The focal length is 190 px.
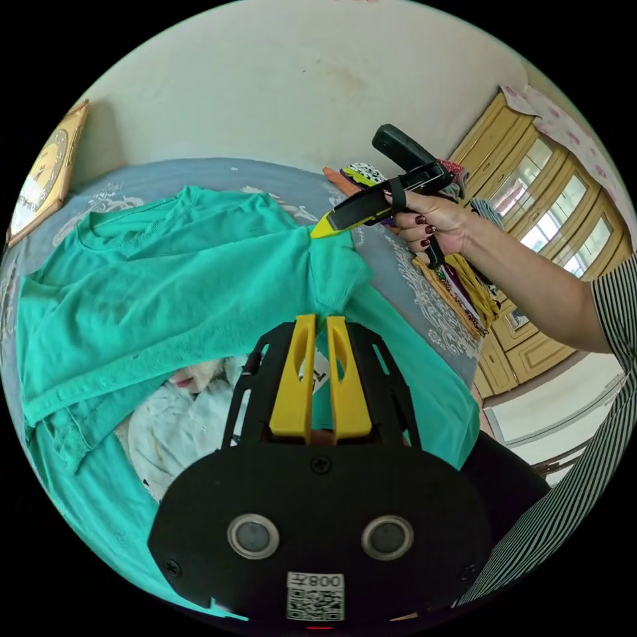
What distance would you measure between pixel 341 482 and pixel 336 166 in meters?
1.569

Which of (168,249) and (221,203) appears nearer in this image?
(168,249)

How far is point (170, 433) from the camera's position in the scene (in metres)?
0.167

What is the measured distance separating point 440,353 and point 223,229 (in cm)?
70.7

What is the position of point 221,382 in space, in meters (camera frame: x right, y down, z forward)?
(-0.141, 0.083, 0.236)

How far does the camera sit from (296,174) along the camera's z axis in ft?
2.744

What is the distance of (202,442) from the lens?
0.182 metres

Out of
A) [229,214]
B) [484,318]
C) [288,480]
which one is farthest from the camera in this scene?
[484,318]

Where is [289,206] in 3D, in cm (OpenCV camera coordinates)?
(-11.6, -43.1, 59.7)

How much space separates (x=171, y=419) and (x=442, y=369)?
580 mm

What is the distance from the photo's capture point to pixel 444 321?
0.645 m

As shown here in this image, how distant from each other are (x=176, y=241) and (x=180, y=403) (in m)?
0.331

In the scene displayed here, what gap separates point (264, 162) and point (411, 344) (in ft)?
3.759

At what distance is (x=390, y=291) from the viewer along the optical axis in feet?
1.861

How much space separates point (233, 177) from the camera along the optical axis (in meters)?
0.557

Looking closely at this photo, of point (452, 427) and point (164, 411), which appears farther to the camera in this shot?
point (452, 427)

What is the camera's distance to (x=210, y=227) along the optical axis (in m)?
0.369

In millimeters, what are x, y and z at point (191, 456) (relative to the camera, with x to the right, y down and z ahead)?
(-165, 168, 165)

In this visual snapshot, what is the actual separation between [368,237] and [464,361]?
2.066ft

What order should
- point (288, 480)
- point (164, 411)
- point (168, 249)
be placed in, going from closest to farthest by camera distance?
1. point (288, 480)
2. point (164, 411)
3. point (168, 249)

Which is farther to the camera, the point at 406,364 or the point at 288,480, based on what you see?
the point at 406,364

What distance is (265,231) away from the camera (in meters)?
0.437

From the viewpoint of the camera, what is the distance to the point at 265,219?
0.465m
